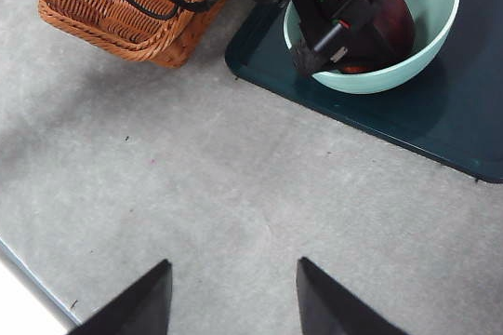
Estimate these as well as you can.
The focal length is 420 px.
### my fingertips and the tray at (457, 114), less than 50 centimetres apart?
yes

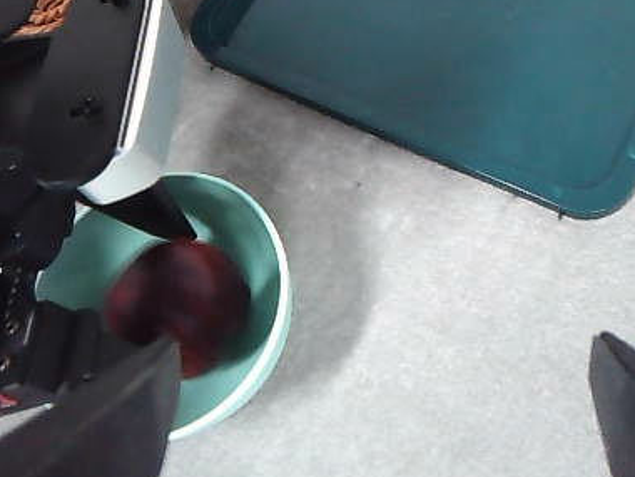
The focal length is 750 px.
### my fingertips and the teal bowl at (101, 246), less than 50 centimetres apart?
yes

